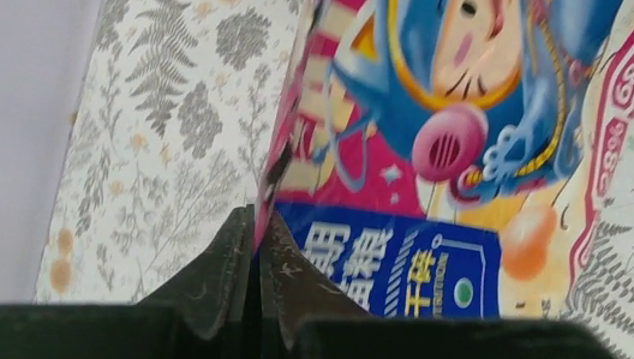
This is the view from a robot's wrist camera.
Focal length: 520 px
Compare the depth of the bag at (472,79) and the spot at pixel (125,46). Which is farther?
the spot at pixel (125,46)
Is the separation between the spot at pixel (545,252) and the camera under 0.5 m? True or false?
true
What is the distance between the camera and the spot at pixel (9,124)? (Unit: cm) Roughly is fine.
54 cm
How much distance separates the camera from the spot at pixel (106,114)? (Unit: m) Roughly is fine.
0.56 m
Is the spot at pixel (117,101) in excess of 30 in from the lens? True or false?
false
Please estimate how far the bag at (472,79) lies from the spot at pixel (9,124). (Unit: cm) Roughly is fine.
53 cm
